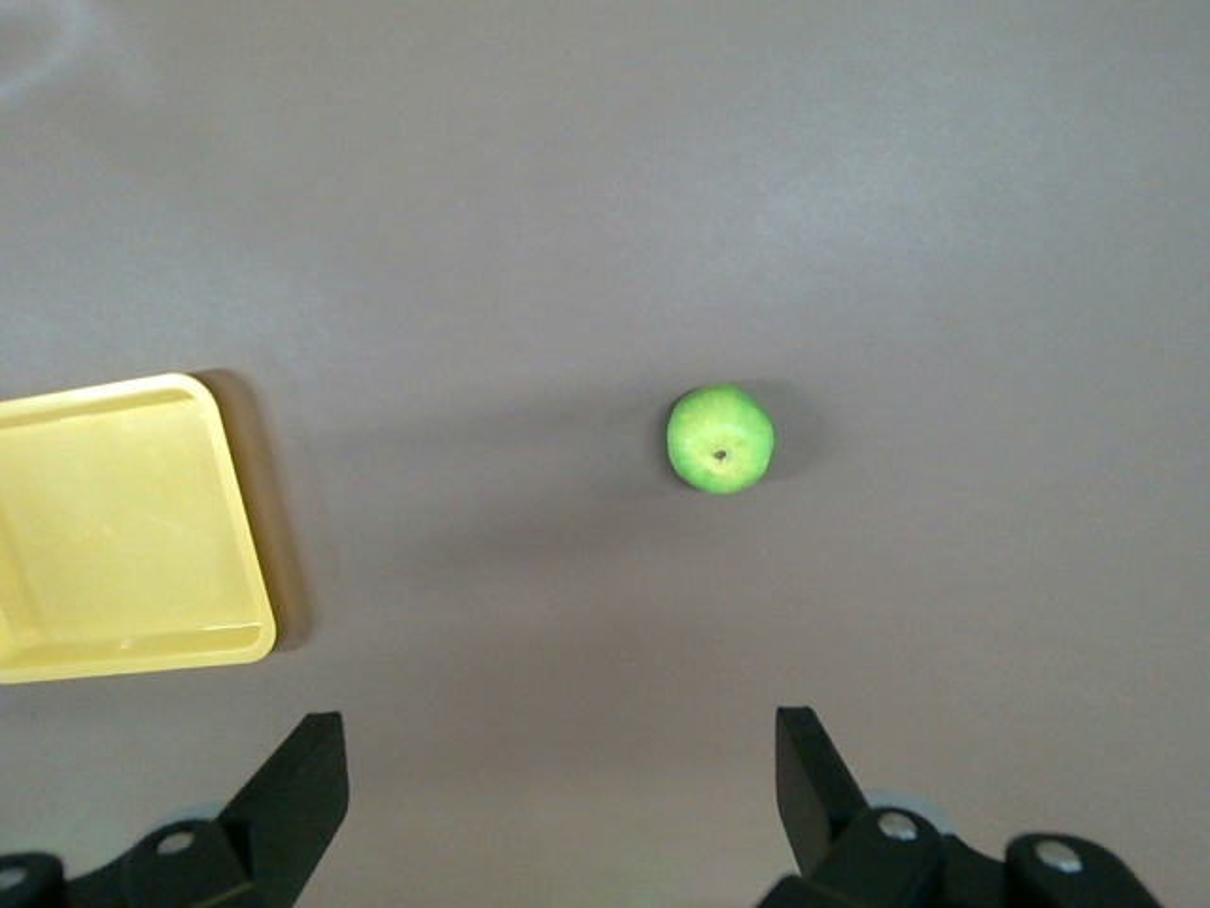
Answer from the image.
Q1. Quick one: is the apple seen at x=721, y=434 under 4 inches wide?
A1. Yes.

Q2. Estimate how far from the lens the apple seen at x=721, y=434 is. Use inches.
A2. 20.0 inches.

